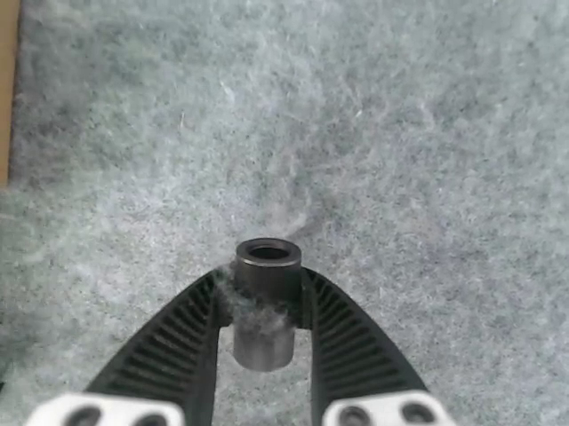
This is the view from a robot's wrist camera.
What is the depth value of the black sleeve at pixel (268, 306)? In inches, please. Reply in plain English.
The black sleeve at pixel (268, 306) sits 4.6 in from the camera.
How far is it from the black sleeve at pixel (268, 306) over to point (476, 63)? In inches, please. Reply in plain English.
From the black sleeve at pixel (268, 306) to point (476, 63) it is 4.5 in.
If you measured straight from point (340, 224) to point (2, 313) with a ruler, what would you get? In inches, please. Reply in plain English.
Straight-line distance, point (340, 224) to point (2, 313): 5.7 in.
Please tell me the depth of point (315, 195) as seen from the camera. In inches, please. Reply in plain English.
Looking through the camera, point (315, 195) is about 6.1 in away.
